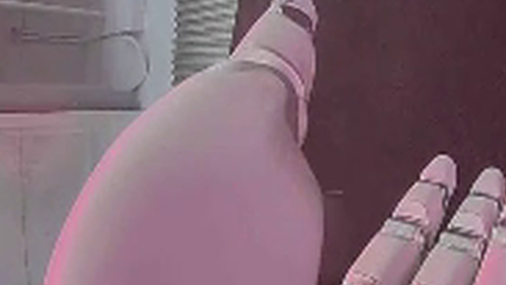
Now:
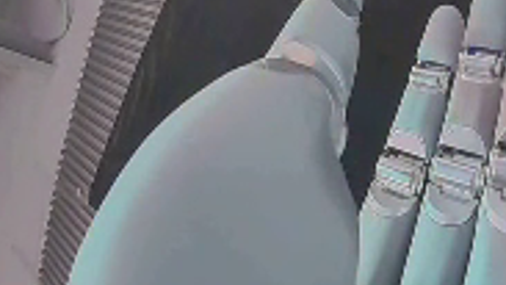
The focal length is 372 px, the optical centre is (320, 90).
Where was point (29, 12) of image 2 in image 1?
[107, 68]
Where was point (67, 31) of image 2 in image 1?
[148, 74]
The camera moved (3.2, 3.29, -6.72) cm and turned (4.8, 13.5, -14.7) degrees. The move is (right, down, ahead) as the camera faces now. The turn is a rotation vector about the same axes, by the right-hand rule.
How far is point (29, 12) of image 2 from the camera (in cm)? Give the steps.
Same point in image 1: (107, 68)
Lens distortion: too large to triangulate
Depth ≈ 134.0 cm
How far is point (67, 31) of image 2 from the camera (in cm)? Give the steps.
Same point in image 1: (148, 74)
Lens distortion: too large to triangulate
Depth ≈ 131.9 cm
